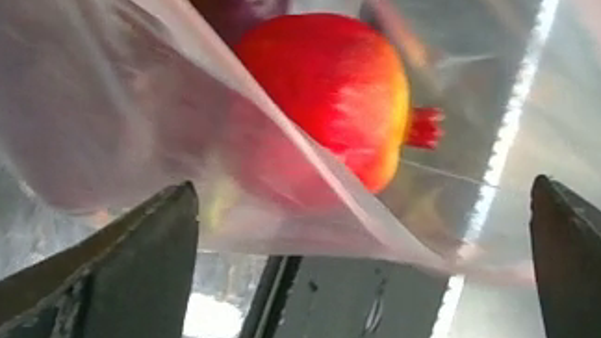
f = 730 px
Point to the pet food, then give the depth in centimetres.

No pet food visible

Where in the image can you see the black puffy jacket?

Not in the image

